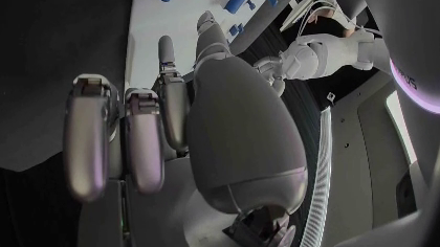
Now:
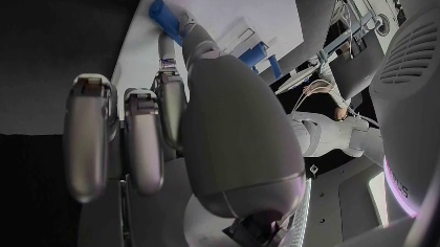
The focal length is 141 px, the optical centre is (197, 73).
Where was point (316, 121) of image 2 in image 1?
[321, 41]
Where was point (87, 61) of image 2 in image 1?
[103, 42]
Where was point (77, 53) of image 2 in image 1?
[93, 39]
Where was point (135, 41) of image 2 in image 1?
[141, 6]
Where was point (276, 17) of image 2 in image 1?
out of view
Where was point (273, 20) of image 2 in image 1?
out of view
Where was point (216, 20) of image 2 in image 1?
out of view
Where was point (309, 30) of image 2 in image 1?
out of view
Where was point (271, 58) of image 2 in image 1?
out of view
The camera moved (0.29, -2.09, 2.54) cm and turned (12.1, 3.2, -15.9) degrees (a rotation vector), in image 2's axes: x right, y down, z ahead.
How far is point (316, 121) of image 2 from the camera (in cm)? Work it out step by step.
Match in image 1: (321, 41)
Lens distortion: too large to triangulate
Depth by eye ≈ 32.7 cm
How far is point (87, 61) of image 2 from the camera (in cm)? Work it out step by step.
Match in image 1: (103, 42)
Lens distortion: too large to triangulate
Depth by eye ≈ 12.6 cm
